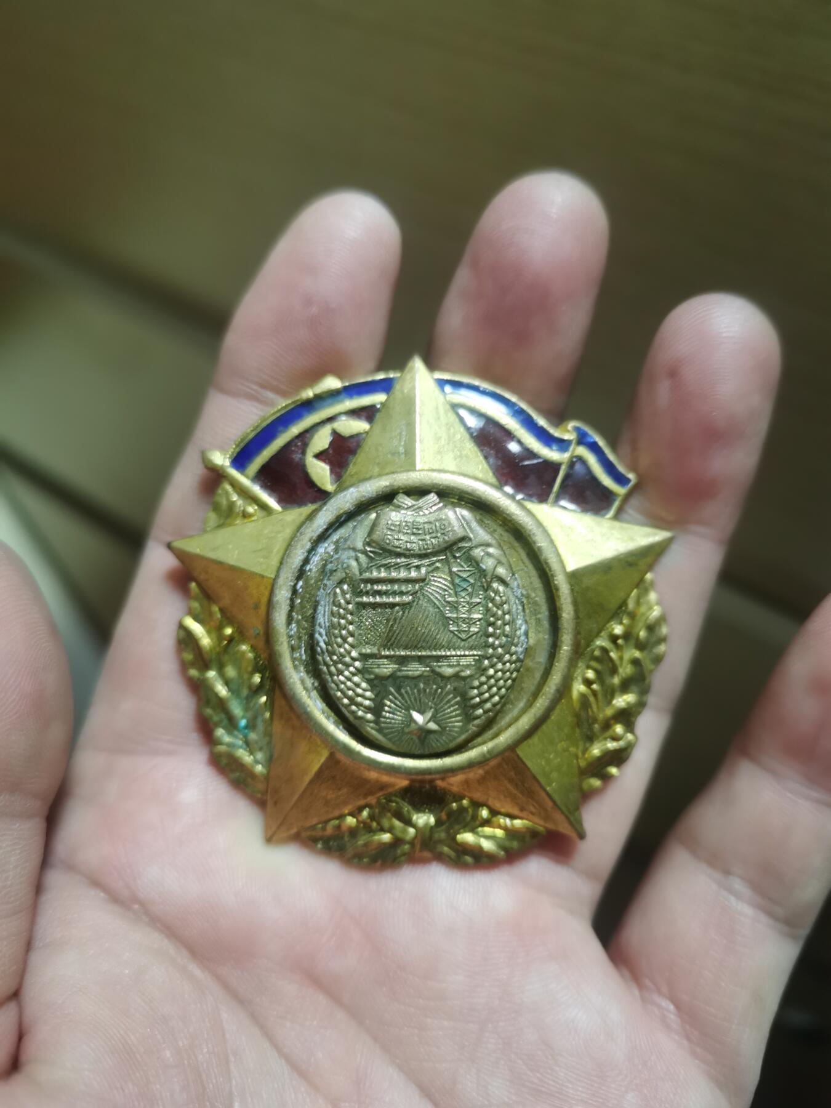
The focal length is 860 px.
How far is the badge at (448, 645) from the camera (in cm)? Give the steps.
Edges: (419, 360), (419, 862)
Actual size ~ 5.7 cm
Size in pixels = 862 - 360 = 502 px
Distance = focal length * actual size / size in pixels = 860 * 5.7 / 502 = 9.8 cm
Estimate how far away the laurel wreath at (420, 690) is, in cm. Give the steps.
Edges: (177, 642), (665, 642)
Actual size ~ 5.6 cm
Size in pixels = 665 - 177 = 488 px
Distance = focal length * actual size / size in pixels = 860 * 5.6 / 488 = 9.9 cm
